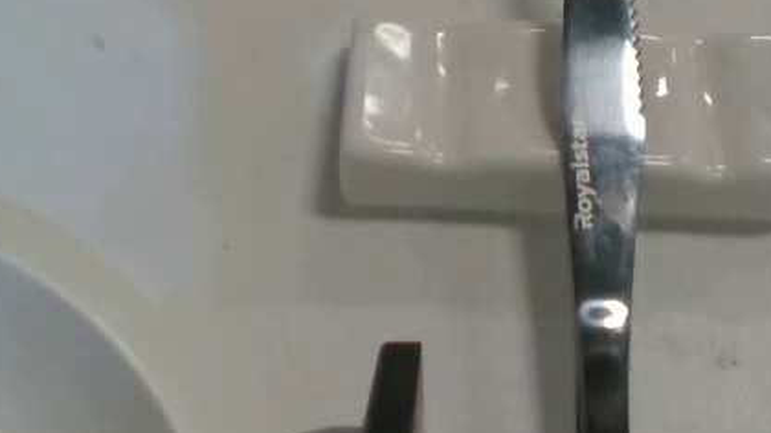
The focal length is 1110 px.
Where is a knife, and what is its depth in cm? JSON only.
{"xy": [601, 74], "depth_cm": 23.9}
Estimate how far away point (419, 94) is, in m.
0.248
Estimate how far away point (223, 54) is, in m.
0.267
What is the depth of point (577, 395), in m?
0.231
